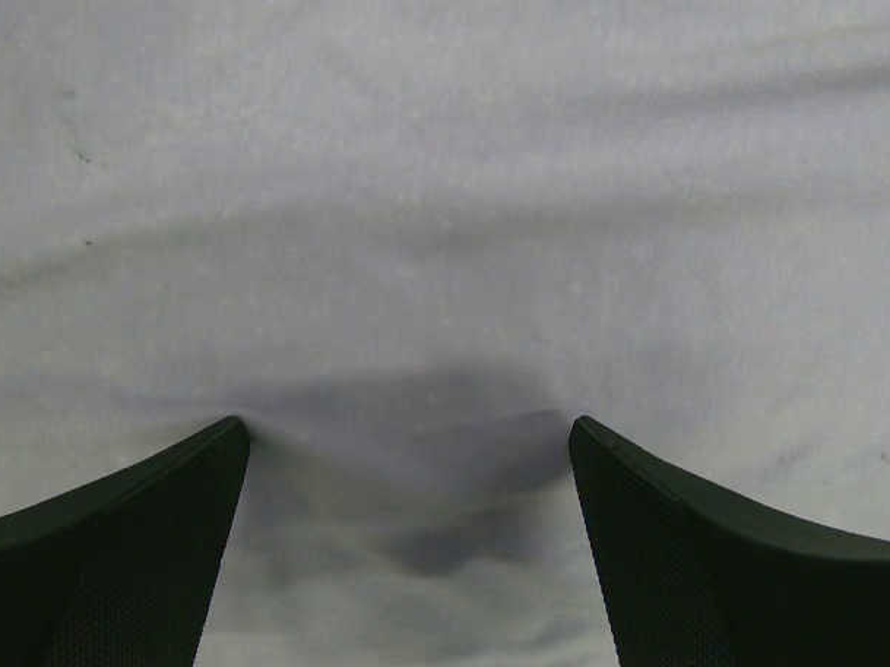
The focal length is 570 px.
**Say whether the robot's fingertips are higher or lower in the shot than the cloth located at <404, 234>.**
Lower

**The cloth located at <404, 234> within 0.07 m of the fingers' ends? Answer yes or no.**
Yes

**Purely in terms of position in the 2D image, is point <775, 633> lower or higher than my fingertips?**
Lower

